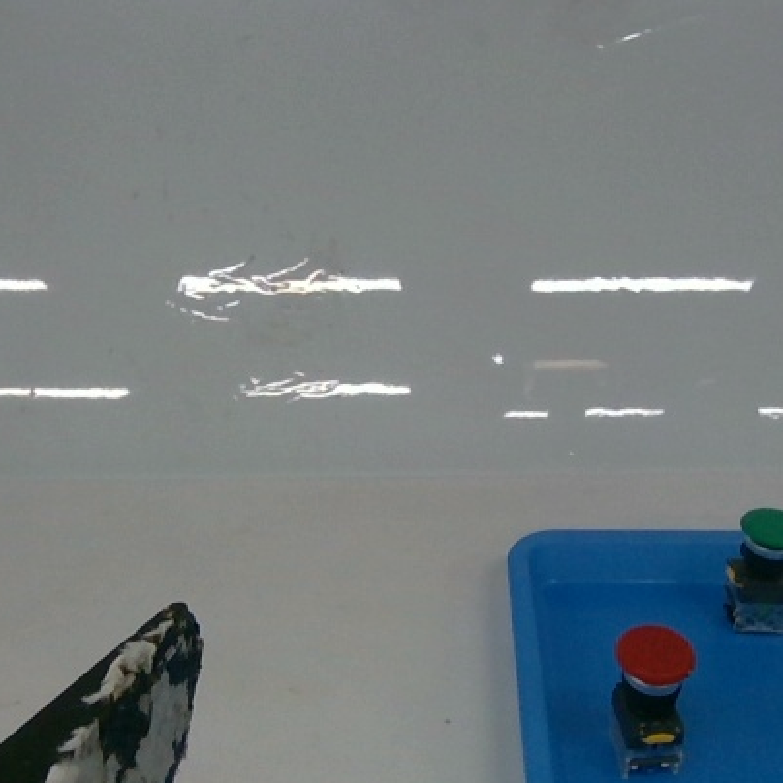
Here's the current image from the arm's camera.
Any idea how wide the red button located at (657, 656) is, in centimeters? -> ~3.7 cm
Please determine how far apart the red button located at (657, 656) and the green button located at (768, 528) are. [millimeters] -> ~138 mm
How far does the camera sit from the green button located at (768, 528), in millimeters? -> ~464 mm
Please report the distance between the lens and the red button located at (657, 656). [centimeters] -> ~37.2 cm
